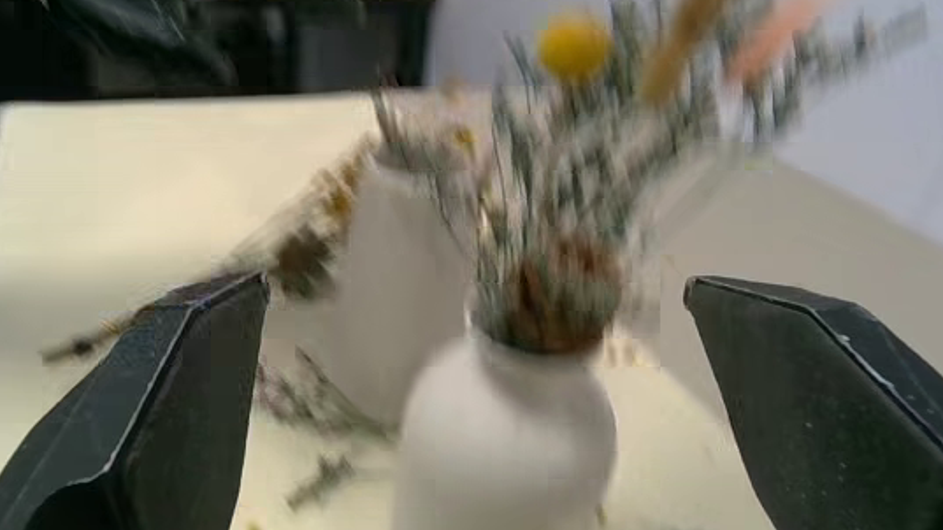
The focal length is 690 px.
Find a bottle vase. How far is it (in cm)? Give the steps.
Location: (503, 472)
Edges: (397, 464), (601, 502)
Apparent size = √((601 - 397)² + (502 - 464)²) = 208 px
Real size ≈ 7.2 cm
Distance from the camera = focal length × real size / apparent size = 690 × 7.2 / 208 = 23.9 cm
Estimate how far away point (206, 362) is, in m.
0.077
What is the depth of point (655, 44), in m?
0.203
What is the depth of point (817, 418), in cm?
7.5
